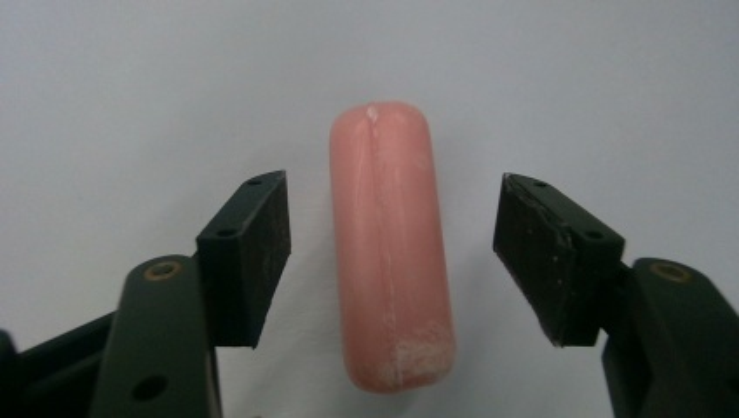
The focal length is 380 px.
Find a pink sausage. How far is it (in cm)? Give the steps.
Pixel: (391, 249)
Endpoints: (377, 104), (403, 388)
Span in pixels = √((403 - 377)² + (388 - 104)²) = 285 px
Physical span ≈ 7.6 cm
Depth = focal length × physical span / span in pixels = 380 × 7.6 / 285 = 10.1 cm
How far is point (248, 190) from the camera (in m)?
0.096
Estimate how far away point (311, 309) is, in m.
0.146
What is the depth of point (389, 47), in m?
0.167
